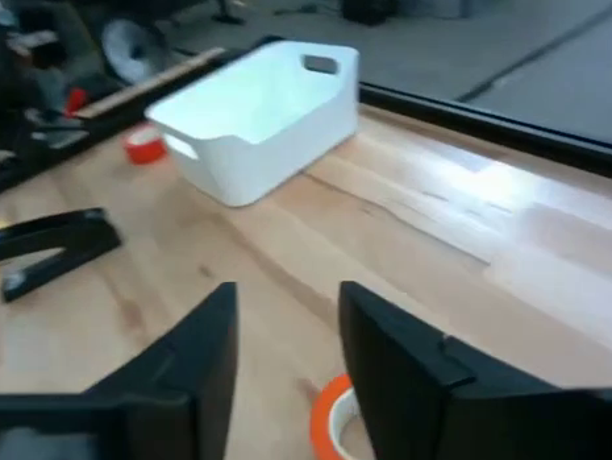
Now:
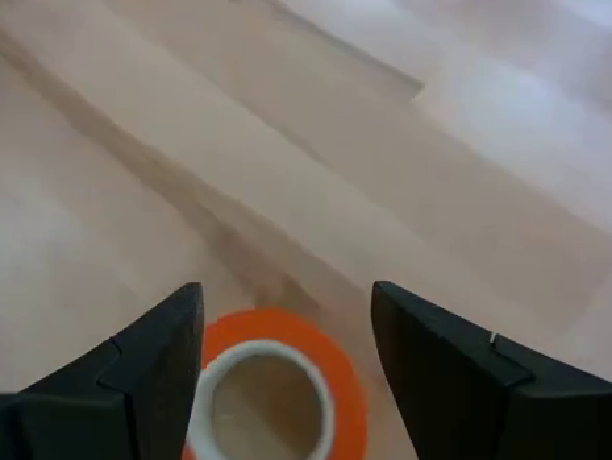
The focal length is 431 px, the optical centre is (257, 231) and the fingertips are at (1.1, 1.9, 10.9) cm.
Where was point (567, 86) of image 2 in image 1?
[599, 269]
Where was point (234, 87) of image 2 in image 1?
[366, 260]
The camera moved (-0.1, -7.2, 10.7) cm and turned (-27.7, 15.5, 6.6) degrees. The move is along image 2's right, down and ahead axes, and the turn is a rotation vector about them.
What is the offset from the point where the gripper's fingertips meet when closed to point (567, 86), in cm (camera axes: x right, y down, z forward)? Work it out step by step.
Match in image 1: (599, 269)
Lens distortion: small
With the camera's turn undone = (599, 269) rotated by (27.7, -15.5, -6.6) degrees = (450, 29)
Disparity in x = 450 - 567 = -117 px
Pixels from centre = 450 - 257 = 193 px
Depth = (focal length * move right - pixels from centre * move ahead) / disparity = (431 * (-0.1) - 193 * 10.7) / (-117) = (-43.1 - 2065.1) / (-117) = -2108.2 / (-117) = 18.0 cm
Right of the camera ≈ 13.2 cm
Down from the camera ≈ -6.1 cm
From the fingertips = (right, down, depth) - fingertips = (13.2, -6.1, 18.0) - (1.1, 1.9, 10.9) = (12.1, -8.0, 7.1) cm
Between the fingers? no
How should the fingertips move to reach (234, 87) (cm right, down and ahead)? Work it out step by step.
Match in image 1: (366, 260)
Lens distortion: small
With the camera's turn undone = (366, 260) rotated by (27.7, -15.5, -6.6) degrees = (240, 35)
Disparity in y = 35 - 87 = -52 px
Pixels from centre = 35 - 231 = -196 px
Depth = (focal length * move down - pixels from centre * move ahead) / disparity = (431 * (-7.2) - (-196) * 10.7) / (-52) = (-3103.2 - (-2097.2)) / (-52) = -1006 / (-52) = 19.3 cm
Right of the camera = (x - centre x) * depth / focal length = (234 - 257) * 19.3 / 431 = -1.0 cm
Down from the camera = (y - centre y) * depth / focal length = (87 - 231) * 19.3 / 431 = -6.4 cm
From the fingertips = (right, down, depth) - fingertips = (-1.0, -6.4, 19.3) - (1.1, 1.9, 10.9) = (-2.1, -8.3, 8.4) cm
Between the fingers? no
